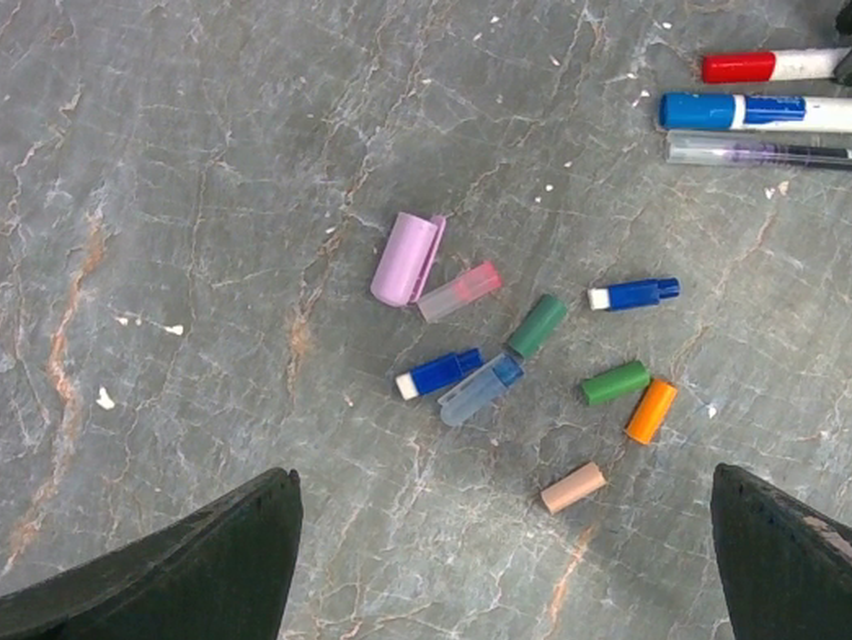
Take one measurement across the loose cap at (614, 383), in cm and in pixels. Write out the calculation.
Physical span ≈ 3.3 cm
Edge pixels: (582, 395), (648, 371)
Span in the image = √((648 - 582)² + (395 - 371)²) = 70 px
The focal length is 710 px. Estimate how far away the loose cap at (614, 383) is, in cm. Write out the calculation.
Depth = focal length · physical span / span in the image = 710 · 3.3 / 70 = 33.5 cm
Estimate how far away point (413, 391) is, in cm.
32.4
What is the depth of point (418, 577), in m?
0.35
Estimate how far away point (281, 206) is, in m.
0.32
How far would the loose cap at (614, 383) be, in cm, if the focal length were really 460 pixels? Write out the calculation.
Depth = focal length · physical span / span in the image = 460 · 3.3 / 70 = 21.7 cm
